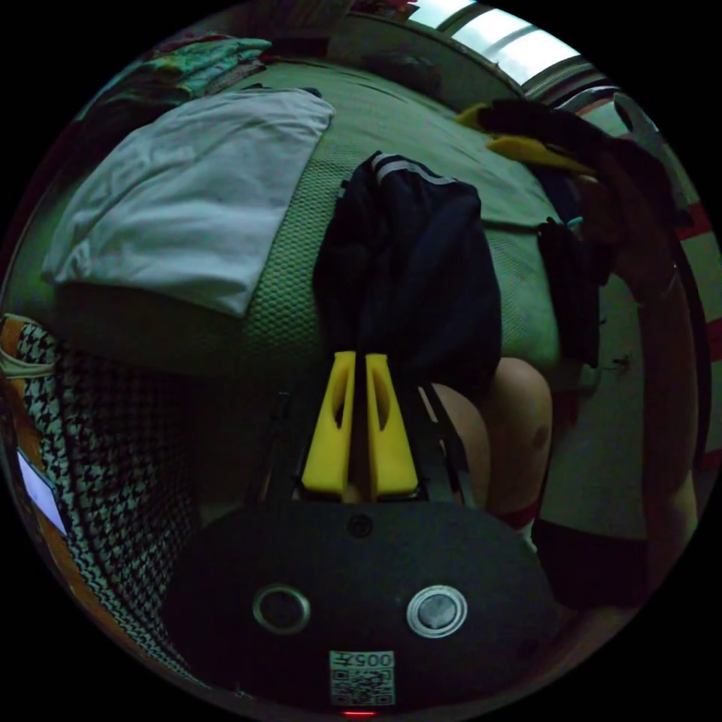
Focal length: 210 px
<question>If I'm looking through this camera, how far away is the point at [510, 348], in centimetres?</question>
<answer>38.4 cm</answer>
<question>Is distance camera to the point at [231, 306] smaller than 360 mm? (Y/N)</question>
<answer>Y</answer>
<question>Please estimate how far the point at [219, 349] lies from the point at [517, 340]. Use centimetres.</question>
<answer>54.7 cm</answer>
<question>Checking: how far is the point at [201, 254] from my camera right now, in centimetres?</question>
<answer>17.5 cm</answer>
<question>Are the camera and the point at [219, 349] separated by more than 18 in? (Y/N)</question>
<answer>N</answer>
